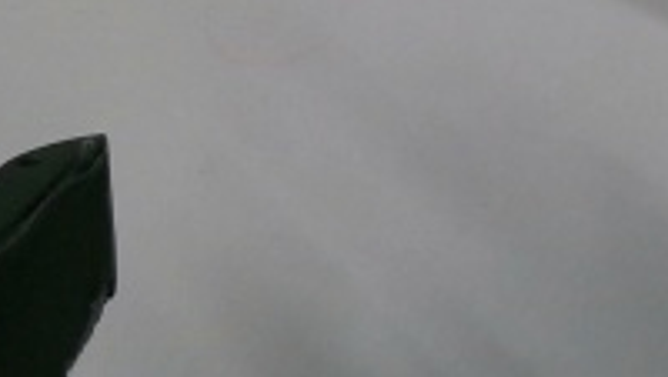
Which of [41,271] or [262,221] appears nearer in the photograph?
[41,271]

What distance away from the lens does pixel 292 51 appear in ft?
0.621

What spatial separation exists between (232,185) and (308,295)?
3.4 centimetres

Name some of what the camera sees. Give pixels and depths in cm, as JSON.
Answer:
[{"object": "white table", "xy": [335, 98], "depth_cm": 17.9}]

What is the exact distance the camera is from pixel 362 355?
145 mm

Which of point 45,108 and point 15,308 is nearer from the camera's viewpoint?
point 15,308

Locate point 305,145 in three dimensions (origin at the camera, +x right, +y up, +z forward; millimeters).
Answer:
(-7, 11, 173)

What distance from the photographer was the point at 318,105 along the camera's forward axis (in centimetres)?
17.9

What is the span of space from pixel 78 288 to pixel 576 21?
0.469ft

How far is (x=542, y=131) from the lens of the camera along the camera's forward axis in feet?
0.542

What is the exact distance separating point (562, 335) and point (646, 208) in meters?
0.034

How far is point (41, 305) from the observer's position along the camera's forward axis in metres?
0.075

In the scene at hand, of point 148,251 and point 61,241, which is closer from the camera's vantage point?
point 61,241

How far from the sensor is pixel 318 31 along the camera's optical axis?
0.192 metres

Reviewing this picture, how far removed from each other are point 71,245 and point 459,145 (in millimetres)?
104

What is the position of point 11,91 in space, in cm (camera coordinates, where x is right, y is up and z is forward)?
(-8.8, 2.7, 19.6)

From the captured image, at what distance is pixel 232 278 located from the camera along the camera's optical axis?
0.157 m

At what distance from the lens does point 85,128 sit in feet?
0.609
